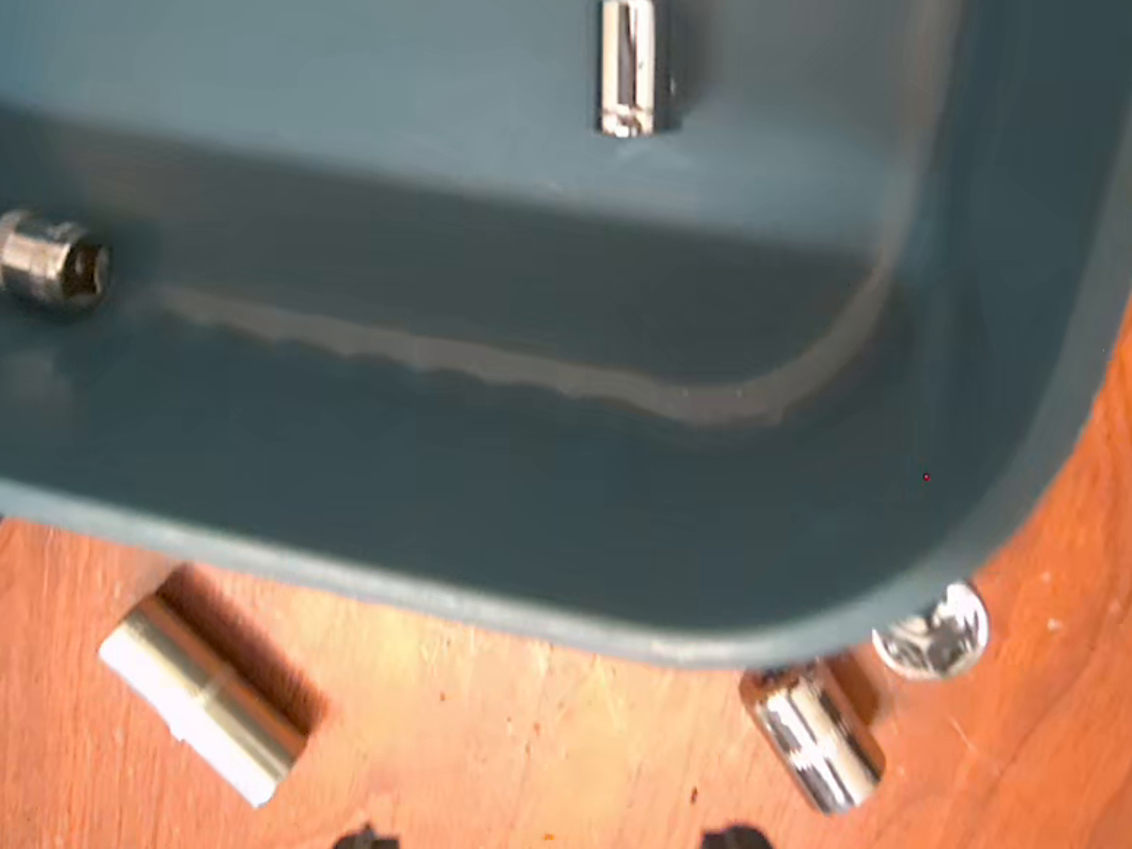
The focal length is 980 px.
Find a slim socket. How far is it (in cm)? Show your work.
Pixel: (151, 650)
Endpoints: (121, 621), (282, 778)
Span in pixels = sqrt((282 - 121)^2 + (778 - 621)^2) = 225 px
Actual span: about 4.6 cm
Distance = focal length * actual span / span in pixels = 980 * 4.6 / 225 = 20.0 cm
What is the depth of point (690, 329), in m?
0.183
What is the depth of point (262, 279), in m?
0.197
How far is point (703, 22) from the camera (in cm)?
17.3
